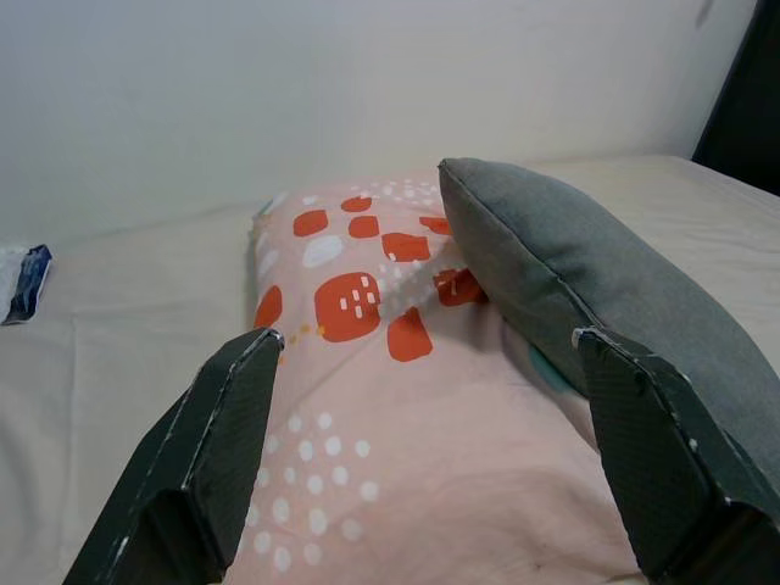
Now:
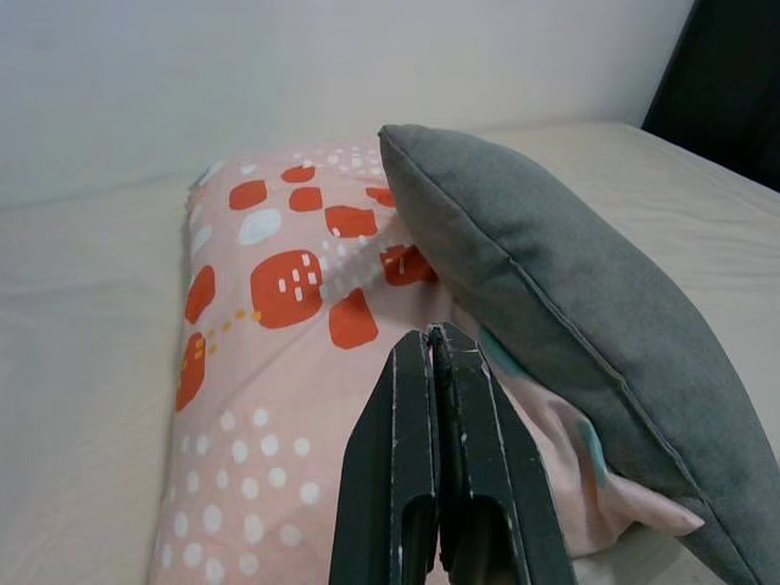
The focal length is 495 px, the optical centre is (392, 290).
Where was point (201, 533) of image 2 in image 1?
[270, 523]
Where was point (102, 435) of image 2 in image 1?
hidden
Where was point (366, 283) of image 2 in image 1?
[421, 303]
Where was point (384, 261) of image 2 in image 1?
[437, 283]
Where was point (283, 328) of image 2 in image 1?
[344, 342]
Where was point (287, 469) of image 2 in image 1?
[348, 469]
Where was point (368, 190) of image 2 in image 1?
[421, 219]
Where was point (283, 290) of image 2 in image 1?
[344, 308]
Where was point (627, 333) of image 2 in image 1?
[672, 351]
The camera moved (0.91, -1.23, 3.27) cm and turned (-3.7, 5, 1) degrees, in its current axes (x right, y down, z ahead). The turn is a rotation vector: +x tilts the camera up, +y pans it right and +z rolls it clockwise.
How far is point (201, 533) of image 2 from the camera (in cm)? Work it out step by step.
In image 1: (270, 523)
Lens distortion: small
Without the rotation = (270, 523) rotated by (3.7, -5, -1) degrees = (231, 493)
Disparity in y = 493 - 533 = -40 px
Pixels from centre = 493 - 290 = 203 px
Depth = (focal length * move down - pixels from centre * move ahead) / disparity = (495 * (-1.23) - 203 * 3.27) / (-40) = (-608.85 - 663.81) / (-40) = -1272.66 / (-40) = 31.8 cm
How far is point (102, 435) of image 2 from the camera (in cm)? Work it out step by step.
In image 1: hidden, so can't triangulate
Depth ~ 48.1 cm
